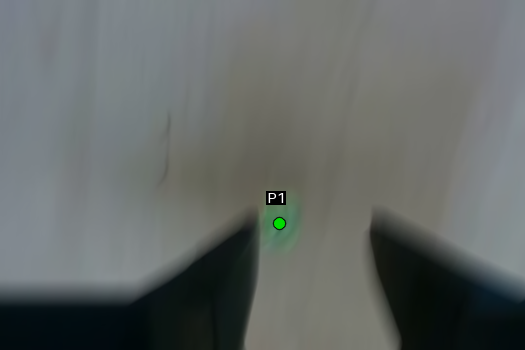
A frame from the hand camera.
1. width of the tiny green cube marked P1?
approximately 1.4 centimeters
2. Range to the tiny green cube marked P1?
approximately 12.6 centimeters
